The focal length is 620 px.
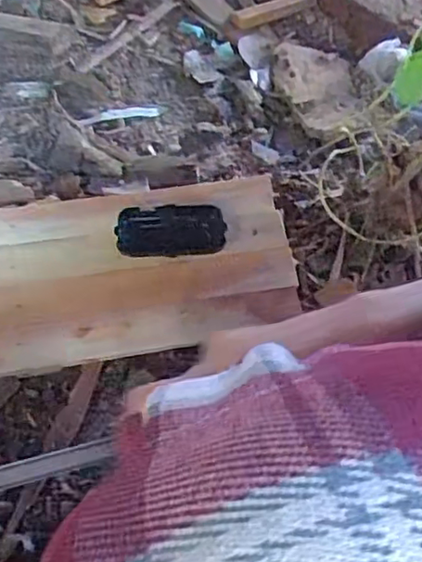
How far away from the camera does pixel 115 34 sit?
1126mm

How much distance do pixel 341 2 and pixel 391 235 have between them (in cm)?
63.6

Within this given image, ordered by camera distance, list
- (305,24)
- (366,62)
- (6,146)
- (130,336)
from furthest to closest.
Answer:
(305,24) → (366,62) → (6,146) → (130,336)

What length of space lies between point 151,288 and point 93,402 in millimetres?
138

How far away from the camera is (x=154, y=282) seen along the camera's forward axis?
25.38 inches

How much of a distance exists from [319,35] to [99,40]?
0.394 m

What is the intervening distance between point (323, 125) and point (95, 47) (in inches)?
16.80

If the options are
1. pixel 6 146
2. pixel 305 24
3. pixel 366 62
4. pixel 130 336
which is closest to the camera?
pixel 130 336

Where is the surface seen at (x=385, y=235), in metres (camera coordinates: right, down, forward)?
(0.202, -0.053, 0.711)

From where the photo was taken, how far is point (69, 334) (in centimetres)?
62.0

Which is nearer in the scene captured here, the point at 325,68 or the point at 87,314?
the point at 87,314

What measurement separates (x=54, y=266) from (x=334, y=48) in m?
0.714

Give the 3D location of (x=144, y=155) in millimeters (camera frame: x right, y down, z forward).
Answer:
(-91, -171, 850)

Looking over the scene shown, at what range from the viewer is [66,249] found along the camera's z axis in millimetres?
654

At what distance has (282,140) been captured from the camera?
0.935 m

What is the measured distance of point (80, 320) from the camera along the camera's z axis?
625mm

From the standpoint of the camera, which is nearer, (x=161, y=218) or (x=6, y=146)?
(x=161, y=218)

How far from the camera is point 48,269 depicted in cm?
64.6

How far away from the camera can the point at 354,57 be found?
1.088 m

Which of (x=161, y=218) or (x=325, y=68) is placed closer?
(x=161, y=218)

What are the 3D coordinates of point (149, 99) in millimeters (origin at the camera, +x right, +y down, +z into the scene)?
(-97, -288, 998)

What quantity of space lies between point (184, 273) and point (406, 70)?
0.995ft

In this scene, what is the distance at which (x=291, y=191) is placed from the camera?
2.744 feet
